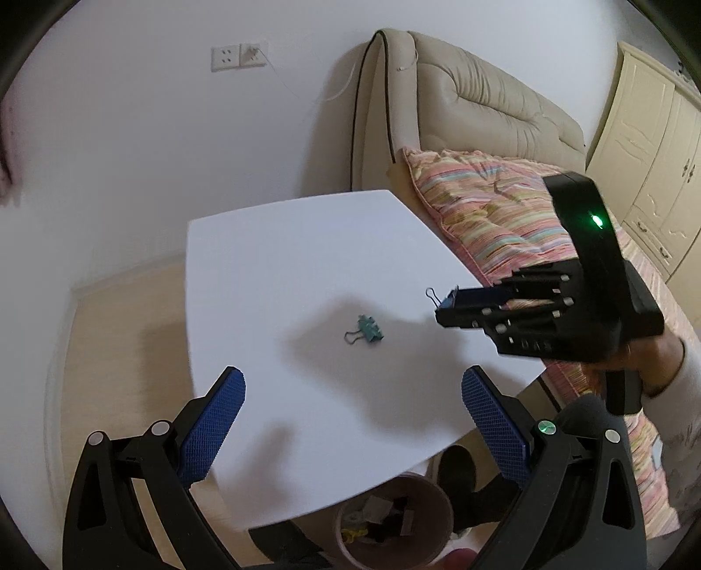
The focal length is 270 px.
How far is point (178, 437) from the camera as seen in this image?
63 mm

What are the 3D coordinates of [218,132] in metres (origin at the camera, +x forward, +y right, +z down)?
(0.650, -0.424, -0.515)

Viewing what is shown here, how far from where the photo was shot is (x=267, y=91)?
623 millimetres

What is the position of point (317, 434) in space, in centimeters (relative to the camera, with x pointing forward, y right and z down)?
(18.9, -2.8, 10.6)

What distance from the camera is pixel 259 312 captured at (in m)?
0.255

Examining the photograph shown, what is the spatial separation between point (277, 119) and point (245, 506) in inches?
36.75

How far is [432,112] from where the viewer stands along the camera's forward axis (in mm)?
632

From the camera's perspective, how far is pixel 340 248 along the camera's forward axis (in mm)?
334

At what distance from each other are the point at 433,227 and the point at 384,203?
267 millimetres

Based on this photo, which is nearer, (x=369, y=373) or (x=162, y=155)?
(x=369, y=373)

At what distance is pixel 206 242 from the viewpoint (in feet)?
1.028

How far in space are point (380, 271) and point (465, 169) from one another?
51.5 centimetres

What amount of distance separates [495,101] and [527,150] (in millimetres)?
247

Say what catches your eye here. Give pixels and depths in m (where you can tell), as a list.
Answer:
- striped cushion (495, 211): 0.575 m
- cream cabinet (657, 167)
- round trash bin (394, 522): 0.443 m
- beige sofa (473, 127): 0.670 m

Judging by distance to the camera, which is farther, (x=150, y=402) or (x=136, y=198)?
(x=136, y=198)

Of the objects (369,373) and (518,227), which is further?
(518,227)

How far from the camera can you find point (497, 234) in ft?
1.715

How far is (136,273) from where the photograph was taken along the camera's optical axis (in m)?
0.832
